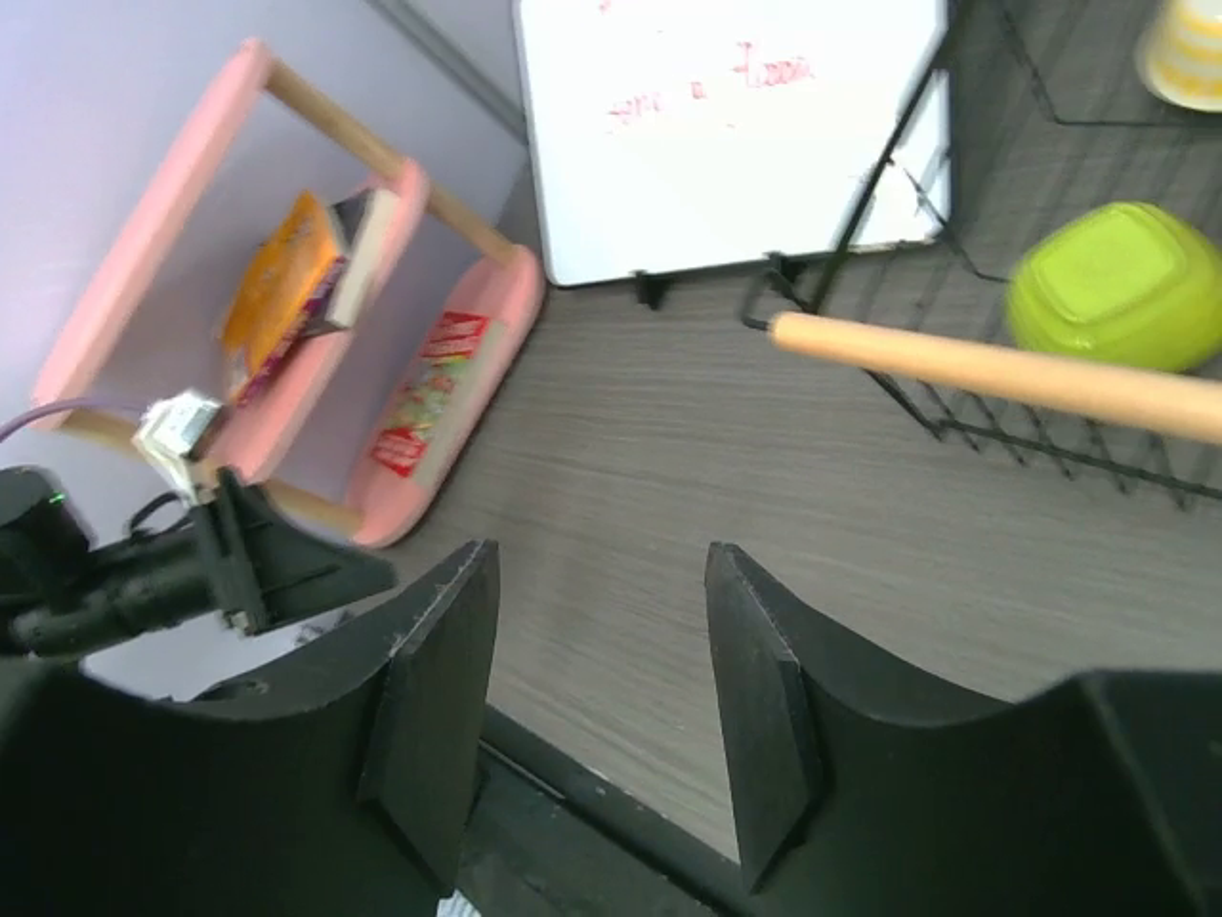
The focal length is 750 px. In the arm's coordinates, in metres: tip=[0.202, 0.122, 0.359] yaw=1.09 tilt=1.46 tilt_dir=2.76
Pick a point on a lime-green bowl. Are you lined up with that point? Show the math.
Lime-green bowl: pixel (1121, 287)
Where the gripper would land, going straight down: (1049, 767)
Error right in the picture ≈ 0.108 m
Error up in the picture ≈ 0.203 m
Picture right, in the arm's axes = (cos(yaw), sin(yaw)) = (cos(1.09), sin(1.09)) = (0.462, 0.887)
Picture up, in the arm's axes = (-sin(yaw), cos(yaw)) = (-0.887, 0.462)
Move = error right × picture right + error up × picture up = 0.108 × (0.462, 0.887) + 0.203 × (-0.887, 0.462) = (-0.130, 0.190) m
New position = tip + move = (0.202, 0.122) + (-0.130, 0.190) = (0.072, 0.312) m
Length of the move = √((-0.130)² + 0.190²) = 0.230 m
Lined up (within 0.02 m)? 0.230 ≥ 0.02, so no
